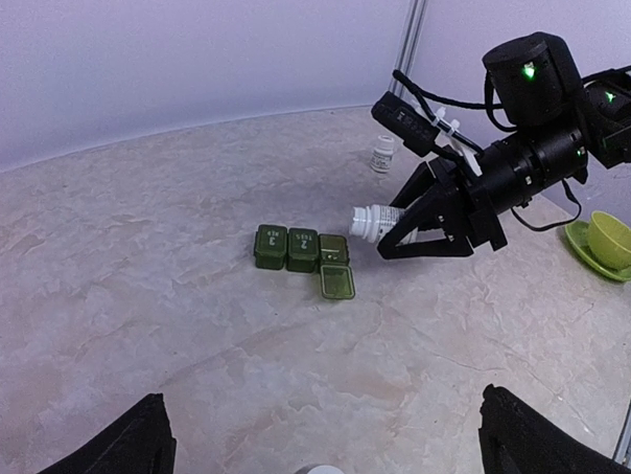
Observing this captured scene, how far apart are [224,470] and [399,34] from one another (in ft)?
2.98

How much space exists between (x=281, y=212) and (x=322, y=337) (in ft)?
0.57

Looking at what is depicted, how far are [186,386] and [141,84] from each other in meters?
0.48

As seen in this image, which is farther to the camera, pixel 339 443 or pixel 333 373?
pixel 333 373

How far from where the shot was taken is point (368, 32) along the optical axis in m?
0.73

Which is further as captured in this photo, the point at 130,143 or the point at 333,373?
the point at 130,143

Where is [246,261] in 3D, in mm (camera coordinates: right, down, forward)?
(-67, 23, 350)

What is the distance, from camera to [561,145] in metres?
0.25

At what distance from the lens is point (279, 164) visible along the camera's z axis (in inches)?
20.19

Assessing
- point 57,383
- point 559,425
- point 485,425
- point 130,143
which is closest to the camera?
point 485,425

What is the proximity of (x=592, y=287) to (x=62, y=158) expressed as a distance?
0.78m

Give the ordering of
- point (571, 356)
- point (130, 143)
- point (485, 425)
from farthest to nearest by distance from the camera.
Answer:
point (130, 143) > point (571, 356) > point (485, 425)

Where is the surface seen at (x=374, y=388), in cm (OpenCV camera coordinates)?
(4.4, 11.5, 26.2)

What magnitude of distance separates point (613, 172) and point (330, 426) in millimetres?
703

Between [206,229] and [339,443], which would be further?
[206,229]

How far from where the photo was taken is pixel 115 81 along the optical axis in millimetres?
474

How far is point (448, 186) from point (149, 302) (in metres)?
0.26

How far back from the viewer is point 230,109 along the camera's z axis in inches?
25.27

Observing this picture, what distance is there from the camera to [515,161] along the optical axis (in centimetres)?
26.4

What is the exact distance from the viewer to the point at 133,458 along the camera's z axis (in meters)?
0.07

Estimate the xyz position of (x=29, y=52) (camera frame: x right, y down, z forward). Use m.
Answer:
(-0.398, -0.253, 0.359)

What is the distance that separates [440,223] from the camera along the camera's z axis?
0.29 meters

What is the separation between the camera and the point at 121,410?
210 mm
